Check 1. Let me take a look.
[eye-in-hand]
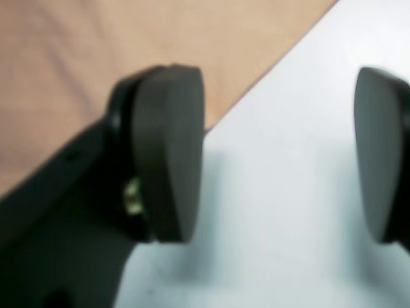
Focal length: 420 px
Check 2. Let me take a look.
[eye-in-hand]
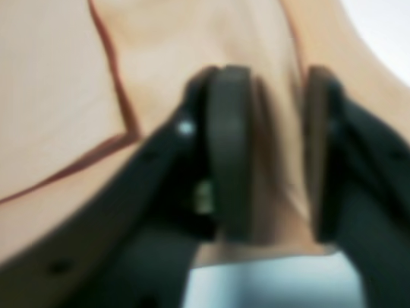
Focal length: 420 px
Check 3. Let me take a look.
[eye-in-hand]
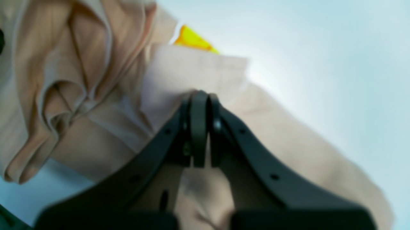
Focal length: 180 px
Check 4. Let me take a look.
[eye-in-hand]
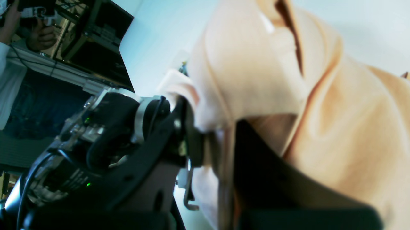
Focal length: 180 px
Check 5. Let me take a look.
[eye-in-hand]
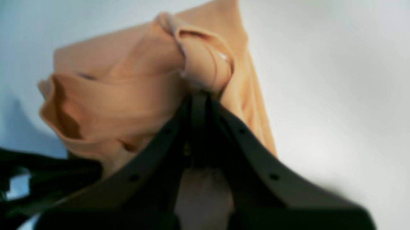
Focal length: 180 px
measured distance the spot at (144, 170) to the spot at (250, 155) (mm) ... 39
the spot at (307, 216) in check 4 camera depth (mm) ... 38
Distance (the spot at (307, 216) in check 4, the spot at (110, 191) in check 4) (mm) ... 53
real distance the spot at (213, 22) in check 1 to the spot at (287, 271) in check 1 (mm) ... 94
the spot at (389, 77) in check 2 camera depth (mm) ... 114
